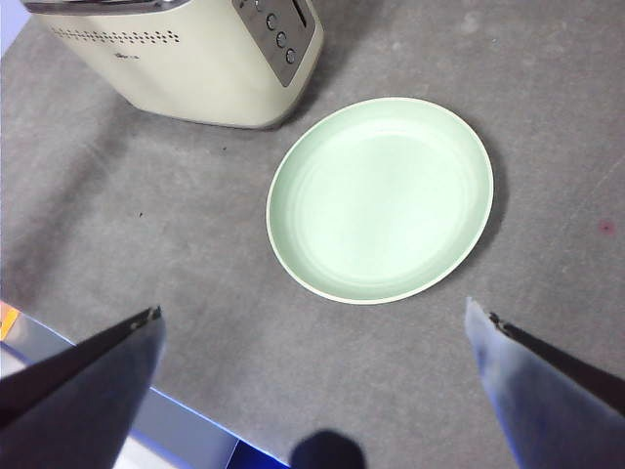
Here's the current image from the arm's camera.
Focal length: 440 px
How wide does the plate measure? Answer in centimetres. Answer in a sentence. The breadth of the plate is about 19.7 cm.
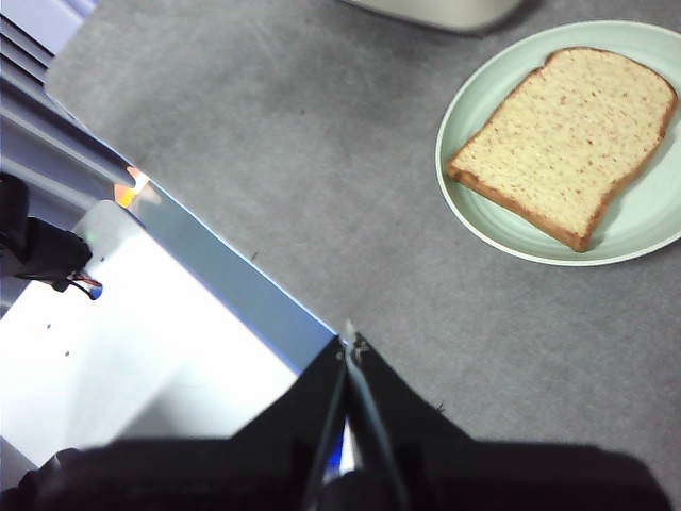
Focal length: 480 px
How wide does the bread measure? Answer in centimetres. Answer in a sentence. The breadth of the bread is about 10.7 cm.
